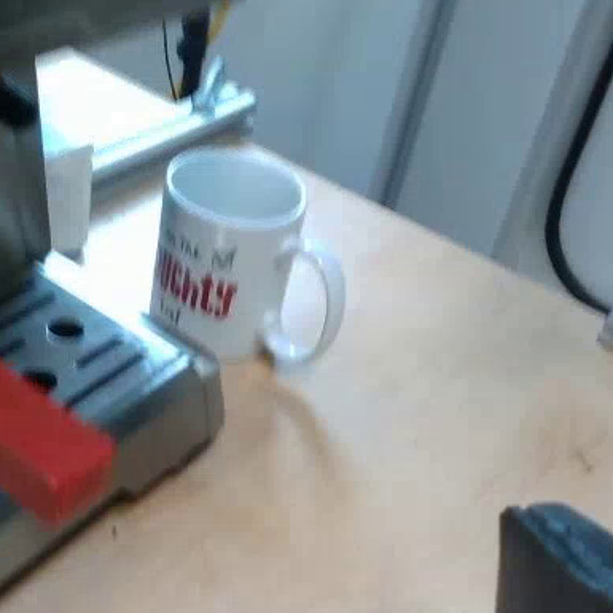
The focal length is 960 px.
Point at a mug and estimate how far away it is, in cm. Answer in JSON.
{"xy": [234, 204], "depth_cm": 58.6}
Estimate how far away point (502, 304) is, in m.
0.66
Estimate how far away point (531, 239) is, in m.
1.43
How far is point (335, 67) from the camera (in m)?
1.48
